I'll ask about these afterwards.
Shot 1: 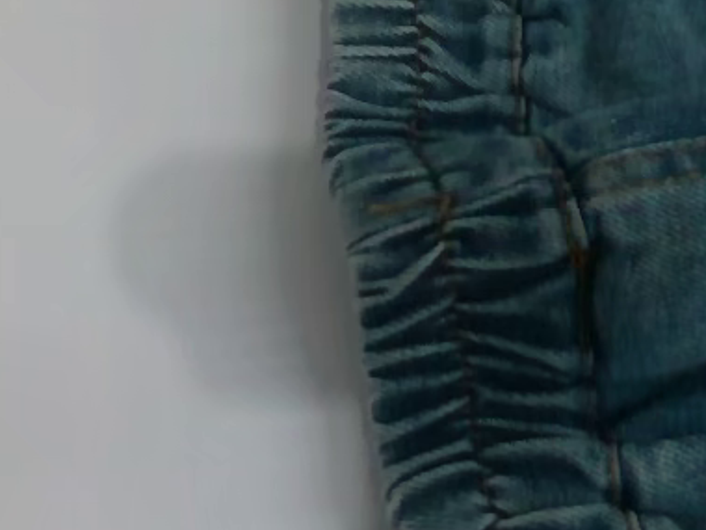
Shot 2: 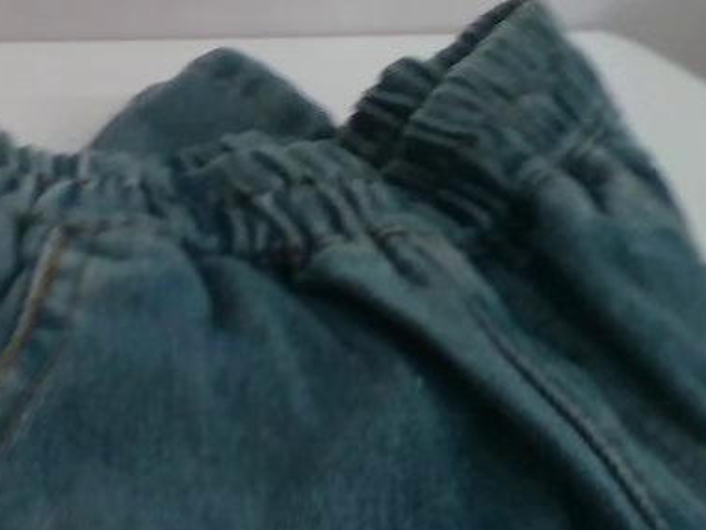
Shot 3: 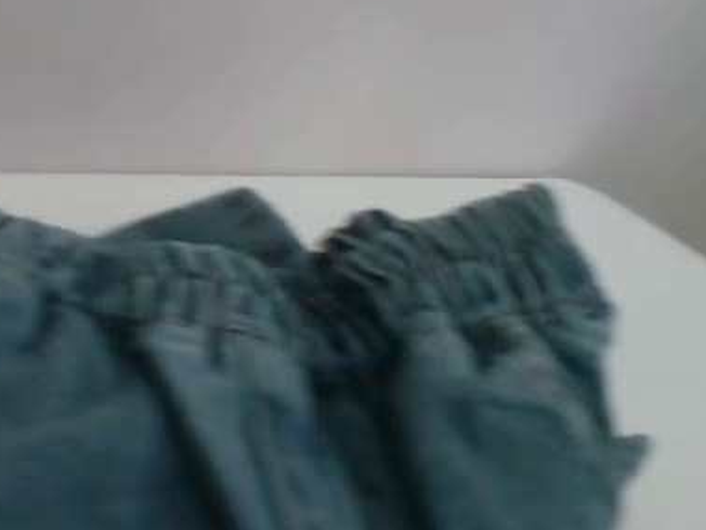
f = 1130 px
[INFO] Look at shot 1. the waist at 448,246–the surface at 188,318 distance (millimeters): 57
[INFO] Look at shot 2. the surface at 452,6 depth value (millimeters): 571
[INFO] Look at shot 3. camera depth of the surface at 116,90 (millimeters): 420
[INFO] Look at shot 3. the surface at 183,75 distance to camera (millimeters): 439
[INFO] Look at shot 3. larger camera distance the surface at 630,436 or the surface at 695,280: surface at 695,280
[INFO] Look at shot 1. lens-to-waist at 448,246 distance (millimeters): 225
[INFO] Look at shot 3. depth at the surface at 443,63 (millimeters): 556
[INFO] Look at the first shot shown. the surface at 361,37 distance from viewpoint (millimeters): 250
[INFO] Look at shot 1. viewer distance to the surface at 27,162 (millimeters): 247
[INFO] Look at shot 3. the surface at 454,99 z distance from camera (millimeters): 581
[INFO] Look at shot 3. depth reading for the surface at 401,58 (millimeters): 531
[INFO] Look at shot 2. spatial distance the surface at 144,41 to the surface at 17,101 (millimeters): 85
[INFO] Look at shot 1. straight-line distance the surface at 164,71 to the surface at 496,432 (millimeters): 111
